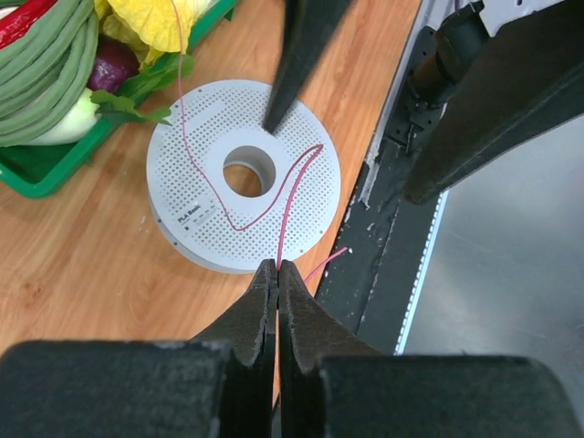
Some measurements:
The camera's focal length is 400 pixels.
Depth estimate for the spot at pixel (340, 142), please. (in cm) Roughly 51.8 centimetres
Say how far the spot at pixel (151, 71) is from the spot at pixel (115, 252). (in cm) Roughly 18.5 centimetres
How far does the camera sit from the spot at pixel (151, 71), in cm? Roughly 37.8 centimetres
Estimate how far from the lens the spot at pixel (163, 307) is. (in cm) Roughly 40.9 centimetres
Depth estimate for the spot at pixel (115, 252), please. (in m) Roughly 0.404 metres
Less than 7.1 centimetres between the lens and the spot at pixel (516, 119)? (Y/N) N
